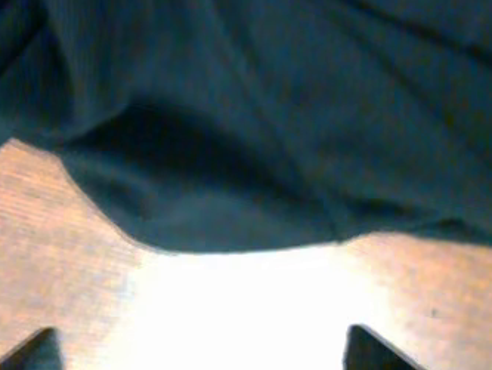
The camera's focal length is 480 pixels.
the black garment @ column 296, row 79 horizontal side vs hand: Right.
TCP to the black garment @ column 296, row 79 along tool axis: 10.1 cm.
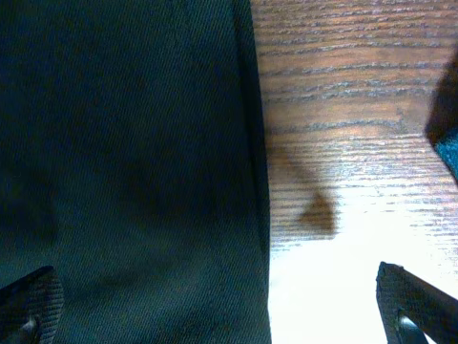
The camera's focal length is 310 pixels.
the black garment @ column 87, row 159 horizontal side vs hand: Left.
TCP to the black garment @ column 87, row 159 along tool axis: 2.8 cm.
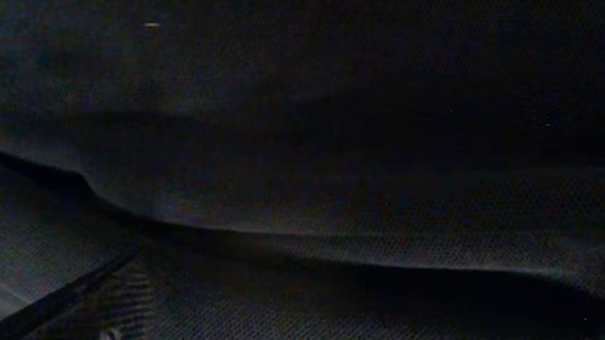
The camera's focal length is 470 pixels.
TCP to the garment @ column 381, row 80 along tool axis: 2.5 cm.
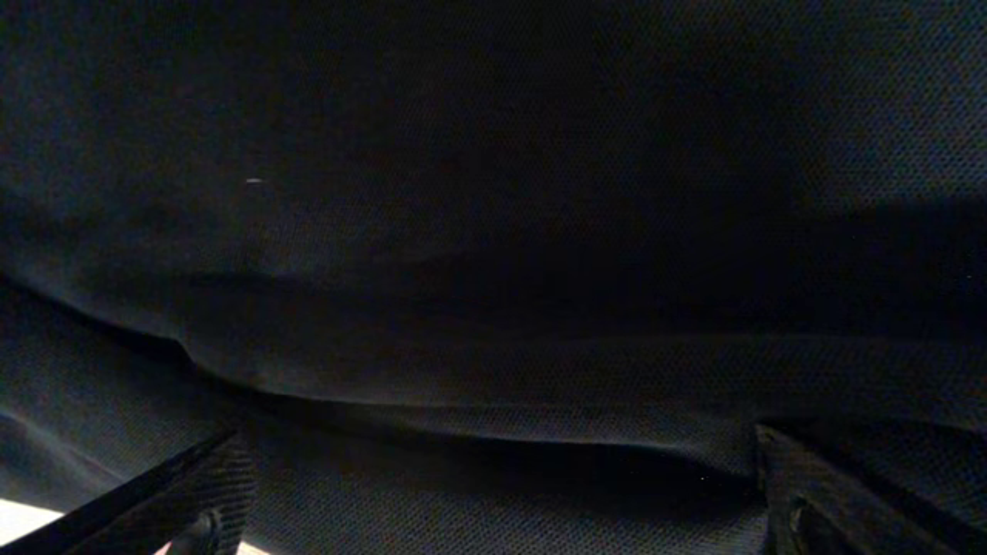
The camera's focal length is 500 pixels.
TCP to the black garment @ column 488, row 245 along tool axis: 2.6 cm.
